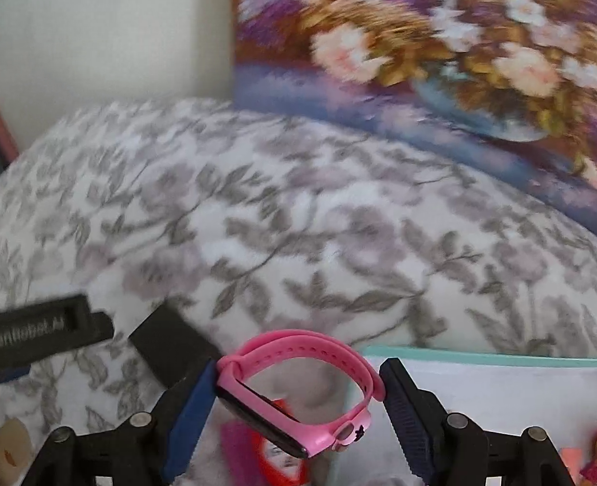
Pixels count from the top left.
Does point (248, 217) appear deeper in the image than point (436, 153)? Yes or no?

no

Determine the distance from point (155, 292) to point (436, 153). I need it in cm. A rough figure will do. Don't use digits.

thirty-three centimetres

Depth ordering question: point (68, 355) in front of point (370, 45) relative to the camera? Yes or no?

yes

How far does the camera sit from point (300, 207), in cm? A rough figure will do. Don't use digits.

twenty-six centimetres

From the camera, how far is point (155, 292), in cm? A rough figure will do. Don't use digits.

twenty-one centimetres

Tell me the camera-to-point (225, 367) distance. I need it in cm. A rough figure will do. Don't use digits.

eleven centimetres

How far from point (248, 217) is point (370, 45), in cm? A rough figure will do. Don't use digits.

twenty-four centimetres

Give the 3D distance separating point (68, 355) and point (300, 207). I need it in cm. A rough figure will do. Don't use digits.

twenty-four centimetres

